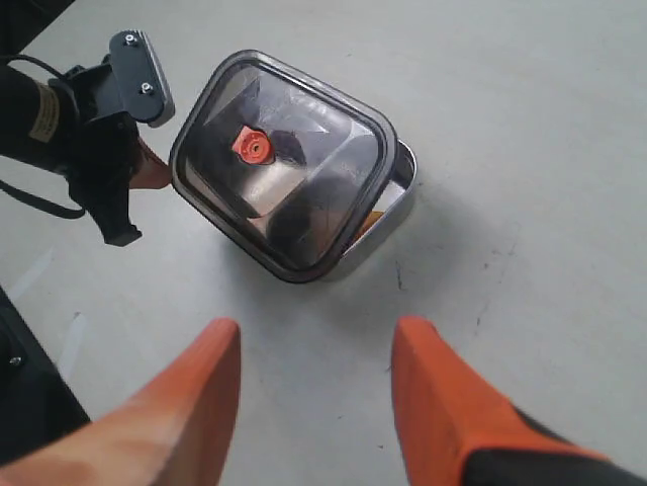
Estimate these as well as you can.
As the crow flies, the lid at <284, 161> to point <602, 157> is 0.282 metres.
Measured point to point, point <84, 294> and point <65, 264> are 0.053 metres apart.
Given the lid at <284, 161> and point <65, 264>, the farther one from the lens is point <65, 264>.
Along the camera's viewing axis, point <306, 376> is 0.438 metres out.
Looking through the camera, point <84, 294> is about 0.553 metres away.
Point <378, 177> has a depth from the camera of 0.420 metres.
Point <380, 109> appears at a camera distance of 0.538 metres.
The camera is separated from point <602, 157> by 0.443 metres.
